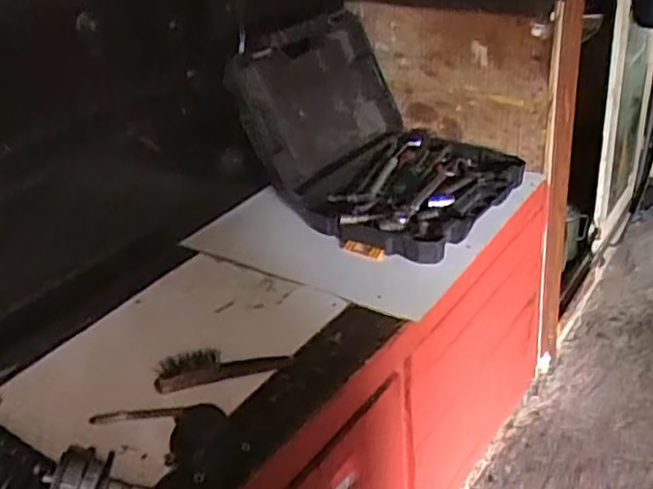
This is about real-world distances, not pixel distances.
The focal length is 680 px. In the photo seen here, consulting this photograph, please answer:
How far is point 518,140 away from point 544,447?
0.778m

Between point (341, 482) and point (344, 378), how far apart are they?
16.7 cm

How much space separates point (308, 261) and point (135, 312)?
37.6cm

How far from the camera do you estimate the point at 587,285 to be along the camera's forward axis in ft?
7.013

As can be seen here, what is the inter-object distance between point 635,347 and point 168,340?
143.0 cm

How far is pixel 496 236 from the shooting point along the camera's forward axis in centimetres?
138.4

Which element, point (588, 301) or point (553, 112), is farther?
point (588, 301)

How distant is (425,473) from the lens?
159.6cm

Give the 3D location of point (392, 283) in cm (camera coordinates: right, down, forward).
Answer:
(13.4, 7.9, 137.0)

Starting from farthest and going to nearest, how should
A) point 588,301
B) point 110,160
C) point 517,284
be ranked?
point 588,301 → point 517,284 → point 110,160

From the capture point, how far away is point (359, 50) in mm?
1622

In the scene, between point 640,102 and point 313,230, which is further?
point 640,102

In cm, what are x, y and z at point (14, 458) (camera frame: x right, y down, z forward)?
(-39.7, 27.3, 88.8)

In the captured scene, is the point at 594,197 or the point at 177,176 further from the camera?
the point at 594,197

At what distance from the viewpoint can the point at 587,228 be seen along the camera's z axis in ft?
7.218

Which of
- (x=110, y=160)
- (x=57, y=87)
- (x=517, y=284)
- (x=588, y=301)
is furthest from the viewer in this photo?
(x=588, y=301)

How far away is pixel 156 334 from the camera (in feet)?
3.922

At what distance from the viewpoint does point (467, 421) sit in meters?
1.681

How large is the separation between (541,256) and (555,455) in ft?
1.633

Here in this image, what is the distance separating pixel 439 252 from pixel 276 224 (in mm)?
372

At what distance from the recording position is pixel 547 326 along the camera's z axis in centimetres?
183.5

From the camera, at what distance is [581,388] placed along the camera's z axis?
1836 millimetres

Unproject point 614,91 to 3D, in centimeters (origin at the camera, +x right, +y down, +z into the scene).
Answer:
(92.1, -49.0, 212.3)
